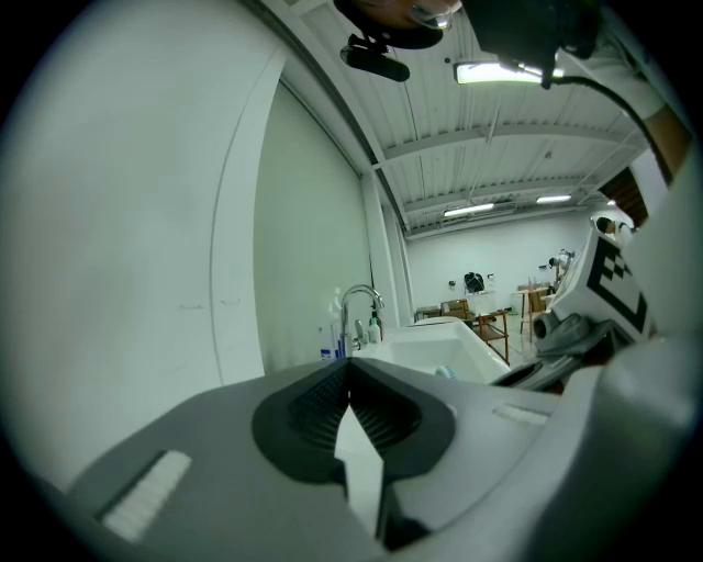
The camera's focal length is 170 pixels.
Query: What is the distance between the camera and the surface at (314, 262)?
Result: 0.87 metres.
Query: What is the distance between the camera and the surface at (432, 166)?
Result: 2.38 metres.
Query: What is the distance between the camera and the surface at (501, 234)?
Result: 3.69 metres.
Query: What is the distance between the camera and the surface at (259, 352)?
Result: 0.31 metres.
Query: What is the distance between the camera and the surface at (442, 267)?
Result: 4.16 metres.
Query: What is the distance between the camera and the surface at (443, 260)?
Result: 4.16 metres.
